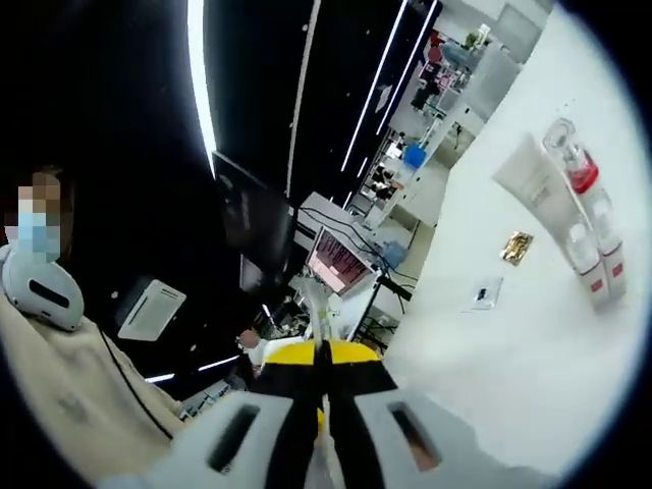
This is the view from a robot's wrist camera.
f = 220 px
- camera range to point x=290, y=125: 288.9 cm
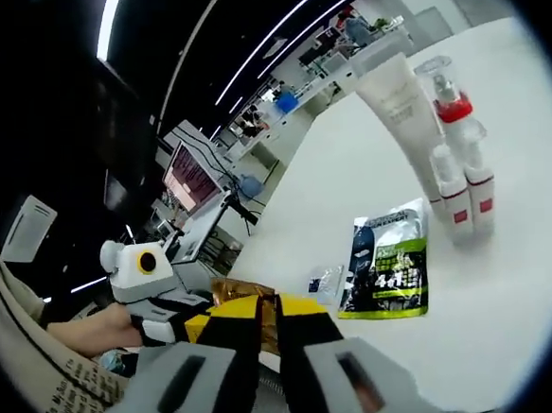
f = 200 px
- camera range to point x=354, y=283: 23.0 cm
